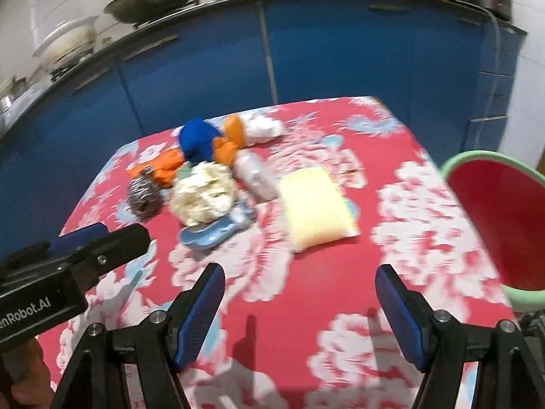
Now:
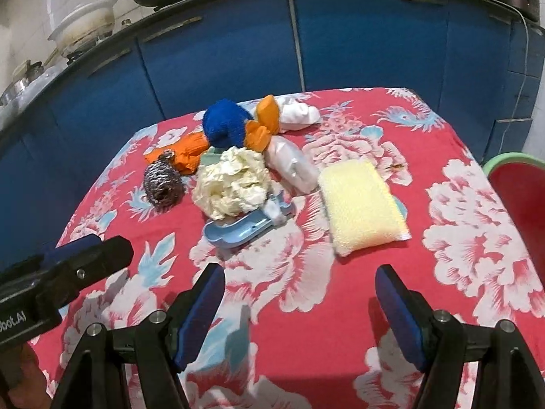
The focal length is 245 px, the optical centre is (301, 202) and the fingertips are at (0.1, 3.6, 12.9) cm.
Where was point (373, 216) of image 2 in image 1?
[327, 217]
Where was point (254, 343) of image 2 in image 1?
[224, 330]
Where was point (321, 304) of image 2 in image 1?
[280, 295]
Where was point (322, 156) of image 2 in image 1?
[284, 166]
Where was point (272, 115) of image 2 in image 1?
[237, 131]
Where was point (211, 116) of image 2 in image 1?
[185, 134]
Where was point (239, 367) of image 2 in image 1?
[212, 351]
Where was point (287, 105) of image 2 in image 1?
[253, 120]
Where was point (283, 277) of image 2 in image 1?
[247, 272]
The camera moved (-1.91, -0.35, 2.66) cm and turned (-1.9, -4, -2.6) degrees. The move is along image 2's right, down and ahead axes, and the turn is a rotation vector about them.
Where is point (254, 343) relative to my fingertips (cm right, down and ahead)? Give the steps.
Same point in image 1: (224, 330)
Lens distortion: significant, but it mostly cancels in the depth
Corrected for the turn = (224, 330) rotated by (1.9, 4, 2.6) degrees = (238, 314)
Shift in y = 314 − 343 = -29 px
Pixels from centre = 314 − 202 = 112 px
Depth = (focal length × move down − pixels from centre × move ahead) / shift = (245 × (-0.35) − 112 × 2.66) / (-29) = (-85.75 − 297.92) / (-29) = -383.67 / (-29) = 13.2 cm
Right of the camera ≈ -2.9 cm
Down from the camera ≈ 8.7 cm
From the fingertips = (right, down, depth) − fingertips = (-2.9, 8.7, 13.2) − (0.1, 3.6, 12.9) = (-3.0, 5.1, 0.3) cm
Between the fingers? no
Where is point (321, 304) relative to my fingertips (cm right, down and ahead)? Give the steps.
Same point in image 1: (280, 295)
Lens distortion: too large to triangulate
Estimated depth ≈ 14.5 cm
Right of the camera ≈ 1.2 cm
Down from the camera ≈ 6.4 cm
From the fingertips = (right, down, depth) − fingertips = (1.2, 6.4, 14.5) − (0.1, 3.6, 12.9) = (1.1, 2.8, 1.6) cm
Between the fingers? no
